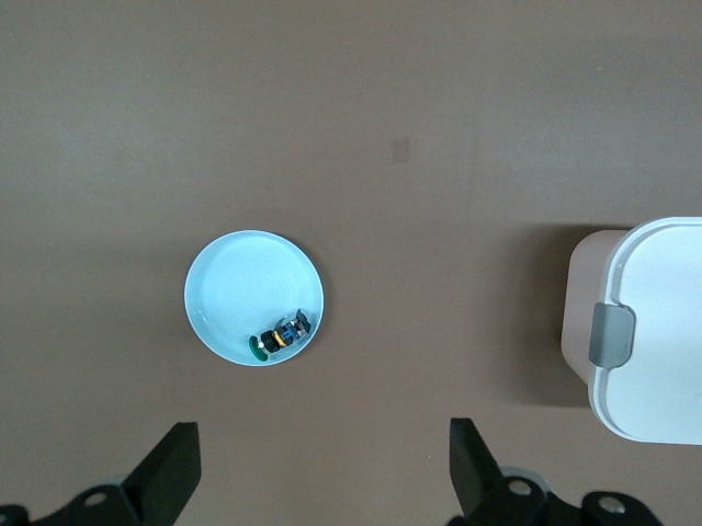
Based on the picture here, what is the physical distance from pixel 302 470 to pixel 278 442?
0.186 ft

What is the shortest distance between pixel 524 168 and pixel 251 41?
1.243ft

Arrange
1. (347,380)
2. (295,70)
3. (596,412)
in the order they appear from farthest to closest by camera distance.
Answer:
(347,380) → (295,70) → (596,412)

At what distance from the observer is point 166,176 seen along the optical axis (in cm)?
55.4

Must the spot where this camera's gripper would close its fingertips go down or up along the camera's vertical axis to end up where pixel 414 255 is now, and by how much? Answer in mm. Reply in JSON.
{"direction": "up", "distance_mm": 78}

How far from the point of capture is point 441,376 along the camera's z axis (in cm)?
59.0

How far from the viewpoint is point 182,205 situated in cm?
55.9

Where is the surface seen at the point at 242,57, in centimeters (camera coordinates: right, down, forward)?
(-13.9, -26.3, 52.8)

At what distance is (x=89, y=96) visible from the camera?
0.539 metres

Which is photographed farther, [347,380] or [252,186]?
[347,380]

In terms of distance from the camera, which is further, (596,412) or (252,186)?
(252,186)

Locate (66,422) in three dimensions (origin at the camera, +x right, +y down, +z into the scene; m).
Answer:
(-0.421, 0.226, 0.615)

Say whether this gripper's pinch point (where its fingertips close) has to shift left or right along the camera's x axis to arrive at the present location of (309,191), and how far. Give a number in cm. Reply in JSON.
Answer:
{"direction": "left", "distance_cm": 4.8}

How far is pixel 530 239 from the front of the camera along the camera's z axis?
556 millimetres

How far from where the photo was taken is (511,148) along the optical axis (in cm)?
53.8

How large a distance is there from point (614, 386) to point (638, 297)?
3.69 inches

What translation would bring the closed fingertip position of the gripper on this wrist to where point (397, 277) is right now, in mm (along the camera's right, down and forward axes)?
(68, -49, 404)

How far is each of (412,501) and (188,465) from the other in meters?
0.576

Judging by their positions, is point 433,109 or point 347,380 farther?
point 347,380

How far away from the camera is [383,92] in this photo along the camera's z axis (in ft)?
1.741

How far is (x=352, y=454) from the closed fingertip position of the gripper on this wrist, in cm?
49.4

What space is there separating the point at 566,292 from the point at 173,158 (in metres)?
0.546

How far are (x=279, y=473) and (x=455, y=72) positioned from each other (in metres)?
0.602

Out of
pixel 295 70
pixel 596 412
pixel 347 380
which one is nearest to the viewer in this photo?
pixel 596 412

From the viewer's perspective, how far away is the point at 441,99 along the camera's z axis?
1.740ft

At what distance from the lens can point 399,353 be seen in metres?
0.586

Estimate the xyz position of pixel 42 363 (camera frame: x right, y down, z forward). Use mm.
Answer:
(-445, 136, 600)
